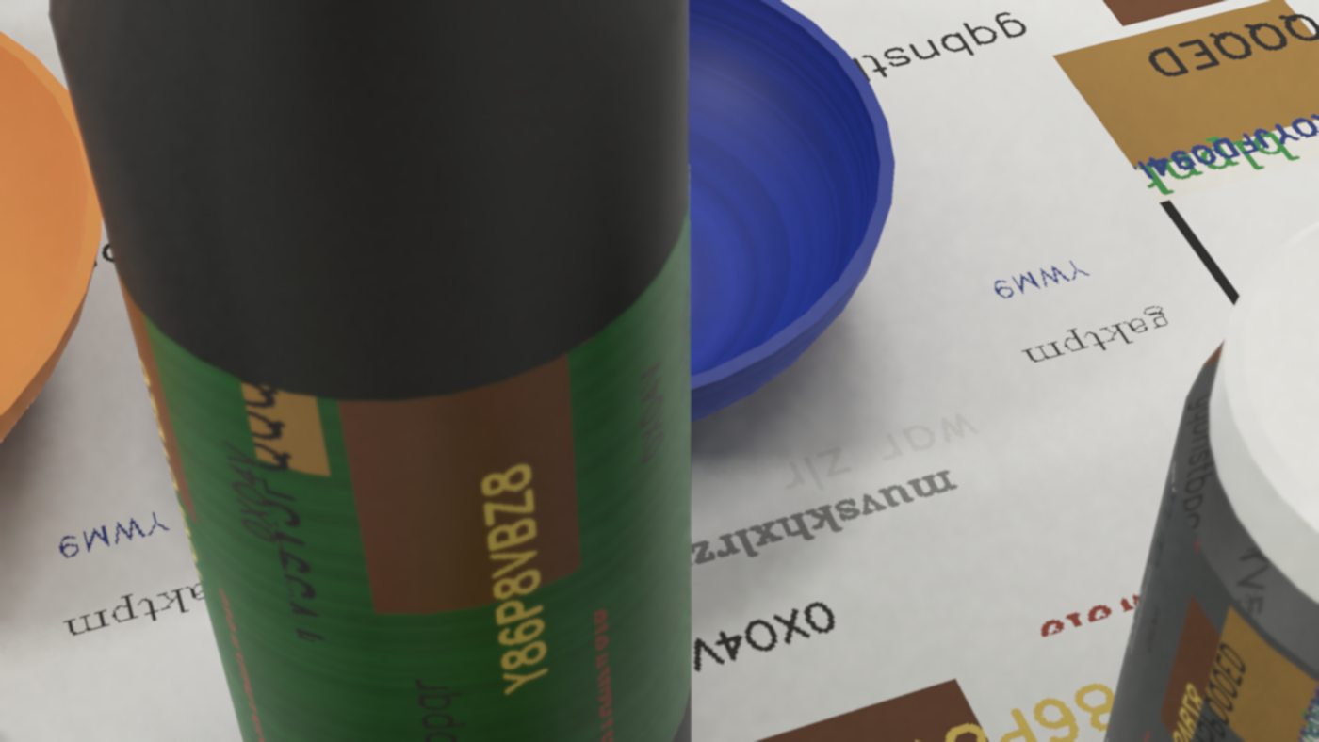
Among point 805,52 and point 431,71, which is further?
point 805,52

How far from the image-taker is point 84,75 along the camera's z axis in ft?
0.85

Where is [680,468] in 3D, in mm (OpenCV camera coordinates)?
(3, 14, 329)

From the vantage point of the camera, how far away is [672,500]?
329 mm

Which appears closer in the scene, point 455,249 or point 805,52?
point 455,249

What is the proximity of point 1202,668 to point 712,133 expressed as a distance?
24.0 centimetres

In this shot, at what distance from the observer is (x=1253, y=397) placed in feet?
0.91

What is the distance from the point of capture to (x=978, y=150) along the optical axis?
20.66 inches

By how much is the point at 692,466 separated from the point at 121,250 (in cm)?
19.9

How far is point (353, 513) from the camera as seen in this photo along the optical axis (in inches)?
11.55

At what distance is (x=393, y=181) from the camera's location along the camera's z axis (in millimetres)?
250

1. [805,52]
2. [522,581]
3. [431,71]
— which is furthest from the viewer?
[805,52]

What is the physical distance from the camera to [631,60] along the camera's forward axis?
26.0 centimetres

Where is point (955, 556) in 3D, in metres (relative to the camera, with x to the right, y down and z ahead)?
(0.058, 0.036, 0.448)

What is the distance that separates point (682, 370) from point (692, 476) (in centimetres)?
14.8

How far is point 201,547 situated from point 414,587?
38mm

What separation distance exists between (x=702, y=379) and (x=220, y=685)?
0.349 feet

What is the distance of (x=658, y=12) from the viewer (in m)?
0.26

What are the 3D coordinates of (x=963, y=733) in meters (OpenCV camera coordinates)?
(0.055, 0.066, 0.421)

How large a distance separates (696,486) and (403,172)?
21.8cm

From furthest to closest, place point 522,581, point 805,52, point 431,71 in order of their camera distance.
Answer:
1. point 805,52
2. point 522,581
3. point 431,71

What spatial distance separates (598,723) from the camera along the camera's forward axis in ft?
1.13
